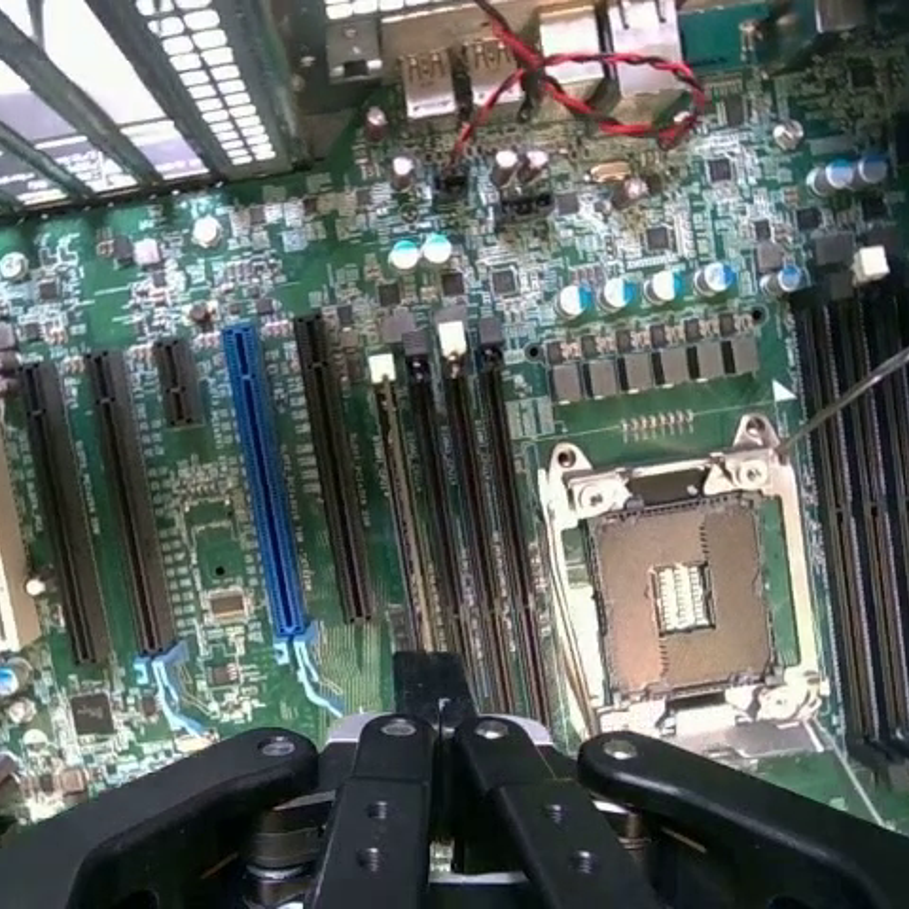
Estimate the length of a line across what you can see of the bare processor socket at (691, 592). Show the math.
True size ≈ 7.5 cm
Endpoints: (561, 608), (810, 578)
Apparent size = √((810 − 561)² + (608 − 578)²) = 251 px
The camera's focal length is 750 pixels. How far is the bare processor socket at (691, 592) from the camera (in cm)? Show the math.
Depth = focal length × true size ÷ apparent size = 750 × 7.5 ÷ 251 = 22.4 cm
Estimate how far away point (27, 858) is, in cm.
7.7
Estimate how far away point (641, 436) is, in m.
0.220
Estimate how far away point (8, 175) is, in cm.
19.0
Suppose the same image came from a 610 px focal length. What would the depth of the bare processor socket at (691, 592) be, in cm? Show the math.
Depth = focal length × true size ÷ apparent size = 610 × 7.5 ÷ 251 = 18.2 cm
